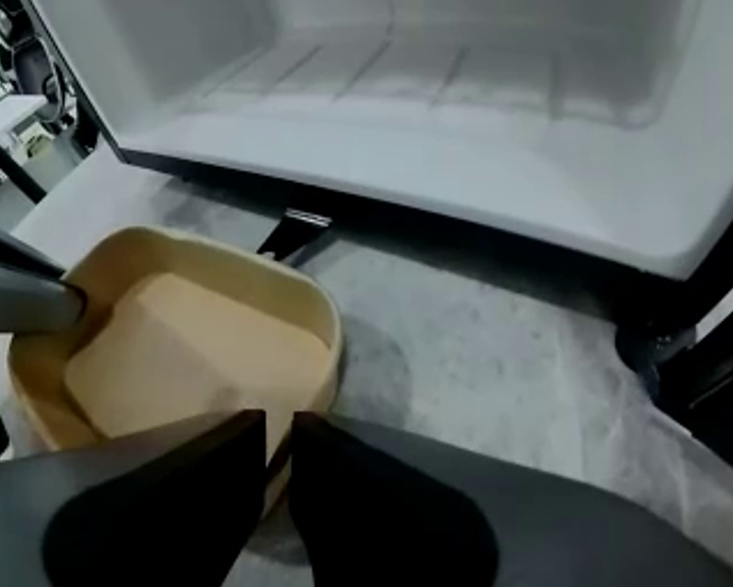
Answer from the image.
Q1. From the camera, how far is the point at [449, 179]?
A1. 14.7 centimeters.

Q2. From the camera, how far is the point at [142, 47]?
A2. 20.1 centimeters.

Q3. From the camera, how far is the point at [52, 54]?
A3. 15.2 centimeters.

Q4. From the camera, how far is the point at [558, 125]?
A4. 15.8 centimeters.

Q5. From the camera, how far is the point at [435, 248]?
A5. 19.7 centimeters.

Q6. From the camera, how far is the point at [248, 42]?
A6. 28.9 centimeters.

